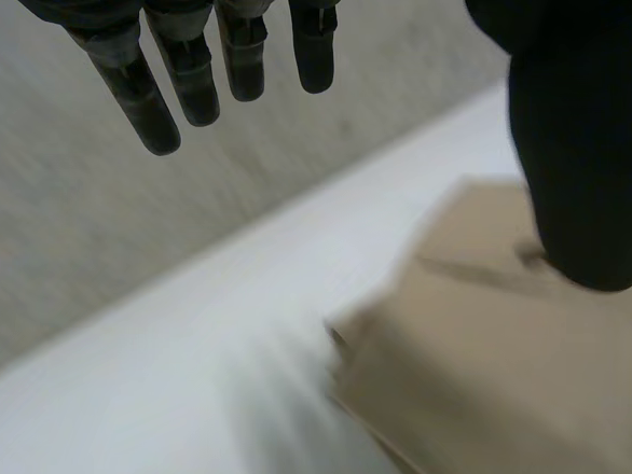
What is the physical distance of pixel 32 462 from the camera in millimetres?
395

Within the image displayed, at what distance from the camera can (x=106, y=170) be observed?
582mm

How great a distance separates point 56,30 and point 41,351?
1.379 ft

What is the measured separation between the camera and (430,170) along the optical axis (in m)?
0.627

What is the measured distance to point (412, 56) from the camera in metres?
0.739

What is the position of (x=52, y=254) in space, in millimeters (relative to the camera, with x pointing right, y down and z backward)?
(-357, 24, -577)

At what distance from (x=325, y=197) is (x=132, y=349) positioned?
0.350m

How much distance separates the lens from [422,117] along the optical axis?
772 millimetres

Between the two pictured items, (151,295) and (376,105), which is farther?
(376,105)

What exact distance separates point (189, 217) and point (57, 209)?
170mm

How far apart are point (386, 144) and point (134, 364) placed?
529 mm

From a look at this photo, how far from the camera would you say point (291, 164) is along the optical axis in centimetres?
69.0

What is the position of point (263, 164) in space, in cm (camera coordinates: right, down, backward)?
(-8.2, -11.4, -67.1)

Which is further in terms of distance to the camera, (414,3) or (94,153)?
(414,3)

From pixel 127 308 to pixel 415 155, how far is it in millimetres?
494

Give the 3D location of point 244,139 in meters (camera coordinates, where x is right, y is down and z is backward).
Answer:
(-0.109, -0.149, -0.651)

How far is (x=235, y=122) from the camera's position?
0.640 m

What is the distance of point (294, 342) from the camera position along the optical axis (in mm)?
436

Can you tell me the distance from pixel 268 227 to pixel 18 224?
0.329m

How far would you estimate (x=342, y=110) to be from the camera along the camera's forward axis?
2.316ft
